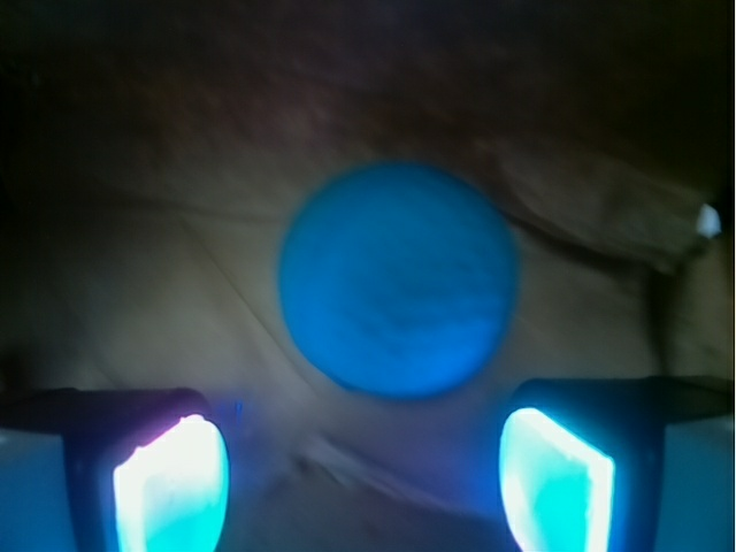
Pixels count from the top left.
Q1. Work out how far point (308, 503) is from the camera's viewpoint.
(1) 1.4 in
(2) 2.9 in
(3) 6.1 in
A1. (2)

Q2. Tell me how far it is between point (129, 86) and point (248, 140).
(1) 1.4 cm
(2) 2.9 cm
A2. (2)

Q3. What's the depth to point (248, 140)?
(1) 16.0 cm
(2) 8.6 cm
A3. (2)

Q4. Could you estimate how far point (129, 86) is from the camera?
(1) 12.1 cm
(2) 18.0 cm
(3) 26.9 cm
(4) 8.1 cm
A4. (4)

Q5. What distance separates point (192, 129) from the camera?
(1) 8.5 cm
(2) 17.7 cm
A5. (1)

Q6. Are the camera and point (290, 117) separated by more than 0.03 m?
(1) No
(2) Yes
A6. (2)

